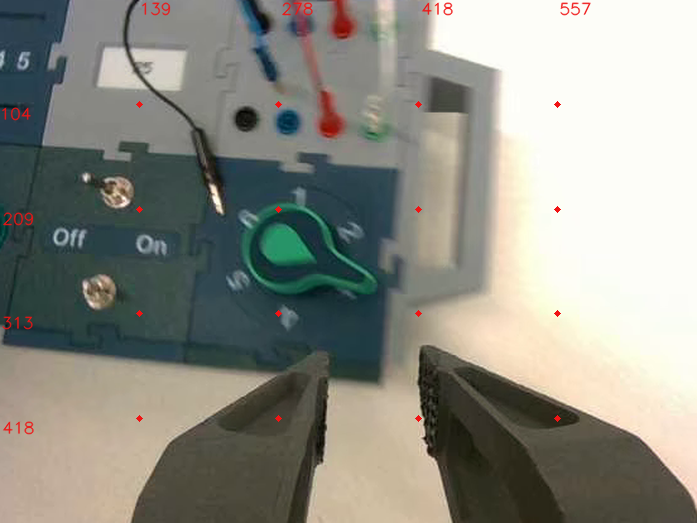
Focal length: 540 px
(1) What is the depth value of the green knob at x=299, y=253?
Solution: 9.8 inches
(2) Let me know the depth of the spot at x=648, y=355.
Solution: 10.8 inches
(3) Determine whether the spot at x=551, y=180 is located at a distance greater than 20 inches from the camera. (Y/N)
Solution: N
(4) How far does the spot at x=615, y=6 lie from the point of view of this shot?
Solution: 12.2 inches
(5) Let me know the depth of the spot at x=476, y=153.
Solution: 10.7 inches
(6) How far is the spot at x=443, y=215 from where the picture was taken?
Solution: 10.9 inches
